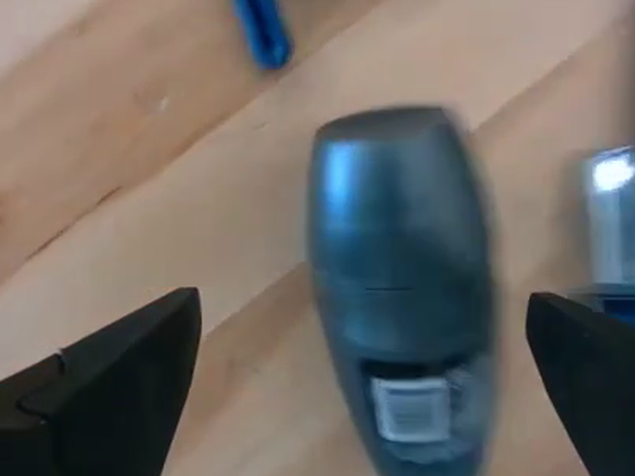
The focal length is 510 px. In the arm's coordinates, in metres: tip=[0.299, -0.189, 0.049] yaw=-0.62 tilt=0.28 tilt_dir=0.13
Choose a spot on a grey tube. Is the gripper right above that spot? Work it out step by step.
Grey tube: at (402, 289)
Spot straight below the gripper: (351, 295)
Gap right in the picture ≈ 0.011 m
Gap up in the picture ≈ 0.002 m
Picture right, in the arm's axes = (cos(yaw), sin(yaw)) = (cos(-0.62), sin(-0.62)) = (0.814, -0.581)
Picture up, in the arm's axes = (-sin(yaw), cos(yaw)) = (0.581, 0.814)
Move = gap right · picture right + gap up · picture up = 0.011 · (0.814, -0.581) + 0.002 · (0.581, 0.814) = (0.010, -0.005) m
Goal = tip + move = (0.299, -0.189) + (0.010, -0.005) = (0.309, -0.194) m
Distance to move = √(0.010² + (-0.005)²) = 0.011 m
Lined up (within 0.02 m)? 0.011 < 0.02, so yes
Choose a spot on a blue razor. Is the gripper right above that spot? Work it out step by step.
Blue razor: at (249, 0)
Spot straight below the gripper: (351, 295)
Gap right in the picture ≈ -0.021 m
Gap up in the picture ≈ 0.072 m
Picture right, in the arm's axes = (cos(yaw), sin(yaw)) = (cos(-0.62), sin(-0.62)) = (0.814, -0.581)
Picture up, in the arm's axes = (-sin(yaw), cos(yaw)) = (0.581, 0.814)
Move = gap right · picture right + gap up · picture up = -0.021 · (0.814, -0.581) + 0.072 · (0.581, 0.814) = (0.025, 0.071) m
Goal = tip + move = (0.299, -0.189) + (0.025, 0.071) = (0.324, -0.118) m
Distance to move = √(0.025² + 0.071²) = 0.075 m
Lined up (within 0.02 m)? 0.075 ≥ 0.02, so no
